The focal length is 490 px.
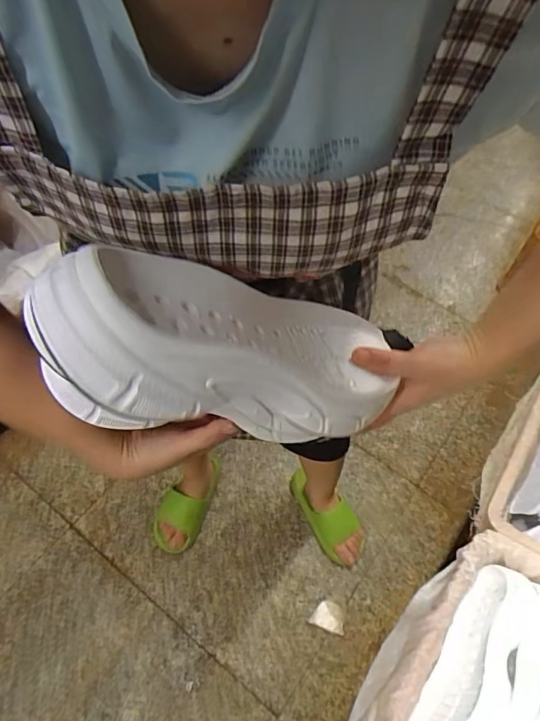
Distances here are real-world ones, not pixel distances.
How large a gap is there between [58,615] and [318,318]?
981mm

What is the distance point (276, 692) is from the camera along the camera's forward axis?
3.202 feet

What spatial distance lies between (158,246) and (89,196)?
0.156ft

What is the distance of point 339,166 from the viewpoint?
270 millimetres

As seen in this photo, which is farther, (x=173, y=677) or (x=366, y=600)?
(x=366, y=600)

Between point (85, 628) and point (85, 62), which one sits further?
point (85, 628)

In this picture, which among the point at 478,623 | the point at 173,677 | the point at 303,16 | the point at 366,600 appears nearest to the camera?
the point at 303,16

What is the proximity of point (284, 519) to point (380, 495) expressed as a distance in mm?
253

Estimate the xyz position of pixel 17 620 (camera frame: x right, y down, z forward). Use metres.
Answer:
(-0.537, 0.553, 1.005)

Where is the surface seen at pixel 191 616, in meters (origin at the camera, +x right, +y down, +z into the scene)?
(-0.170, 0.556, 1.039)

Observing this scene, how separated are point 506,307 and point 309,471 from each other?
706mm

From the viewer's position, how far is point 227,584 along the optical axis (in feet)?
3.53

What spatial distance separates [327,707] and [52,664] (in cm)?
56.4

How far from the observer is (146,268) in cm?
27.9

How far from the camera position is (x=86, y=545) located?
1102 millimetres

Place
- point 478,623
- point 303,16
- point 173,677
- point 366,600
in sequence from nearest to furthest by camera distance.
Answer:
point 303,16 → point 478,623 → point 173,677 → point 366,600

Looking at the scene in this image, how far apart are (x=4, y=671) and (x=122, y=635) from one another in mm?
233

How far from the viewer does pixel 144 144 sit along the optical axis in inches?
10.06

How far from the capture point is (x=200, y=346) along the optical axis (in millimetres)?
254

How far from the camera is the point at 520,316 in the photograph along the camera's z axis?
39.7 centimetres

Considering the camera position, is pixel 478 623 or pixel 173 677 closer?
pixel 478 623

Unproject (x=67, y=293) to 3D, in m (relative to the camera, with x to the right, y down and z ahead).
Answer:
(-0.094, -0.031, 0.224)

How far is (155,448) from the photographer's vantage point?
17.25 inches
